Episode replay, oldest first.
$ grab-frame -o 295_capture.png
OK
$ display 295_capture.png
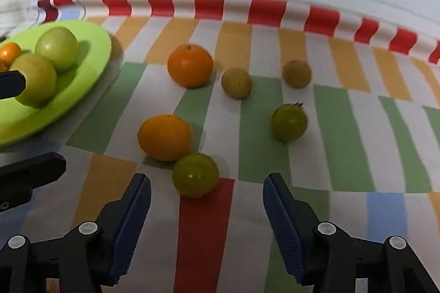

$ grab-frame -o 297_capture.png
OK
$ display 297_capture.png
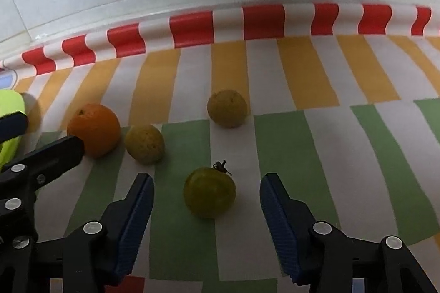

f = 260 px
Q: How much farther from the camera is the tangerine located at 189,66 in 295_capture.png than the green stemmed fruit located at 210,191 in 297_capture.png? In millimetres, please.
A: 90 mm
